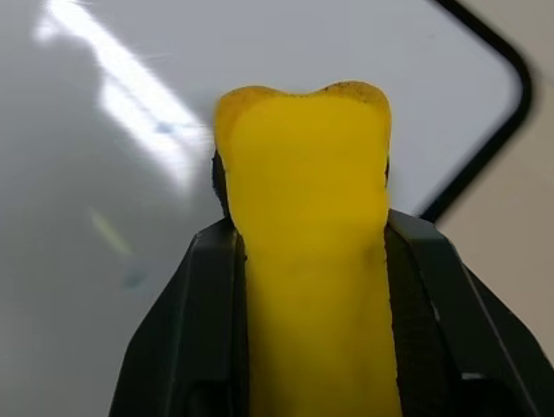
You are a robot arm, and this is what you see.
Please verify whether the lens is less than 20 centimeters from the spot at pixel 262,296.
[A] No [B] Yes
[B]
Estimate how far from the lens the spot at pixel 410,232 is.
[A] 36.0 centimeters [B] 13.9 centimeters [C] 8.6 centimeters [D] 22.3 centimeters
[C]
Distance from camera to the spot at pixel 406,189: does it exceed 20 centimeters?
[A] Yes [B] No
[B]
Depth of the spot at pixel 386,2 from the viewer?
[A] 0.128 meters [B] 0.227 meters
[A]
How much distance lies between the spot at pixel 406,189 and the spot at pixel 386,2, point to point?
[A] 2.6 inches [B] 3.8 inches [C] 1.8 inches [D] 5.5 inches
[C]
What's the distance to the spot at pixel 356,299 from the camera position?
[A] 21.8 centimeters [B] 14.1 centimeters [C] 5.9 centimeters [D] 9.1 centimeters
[D]
